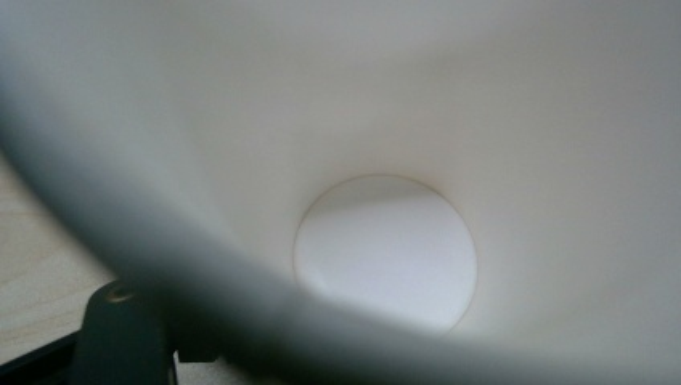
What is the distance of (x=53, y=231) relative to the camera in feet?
0.384

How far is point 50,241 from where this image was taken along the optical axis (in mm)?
116

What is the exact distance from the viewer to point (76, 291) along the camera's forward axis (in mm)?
107

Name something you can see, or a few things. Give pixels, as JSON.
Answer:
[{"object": "white cup", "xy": [386, 161]}]

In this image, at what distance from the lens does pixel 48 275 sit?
0.359ft

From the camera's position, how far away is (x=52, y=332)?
96 mm

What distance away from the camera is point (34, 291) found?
0.107 metres

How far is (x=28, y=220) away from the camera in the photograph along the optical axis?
0.121 meters

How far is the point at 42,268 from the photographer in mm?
111
